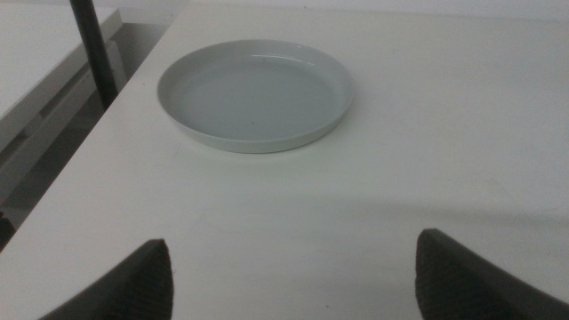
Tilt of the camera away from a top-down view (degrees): 50
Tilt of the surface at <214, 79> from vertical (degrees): 88
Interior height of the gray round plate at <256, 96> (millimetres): 17
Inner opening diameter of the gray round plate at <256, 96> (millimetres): 177
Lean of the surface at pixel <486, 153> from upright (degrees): 90
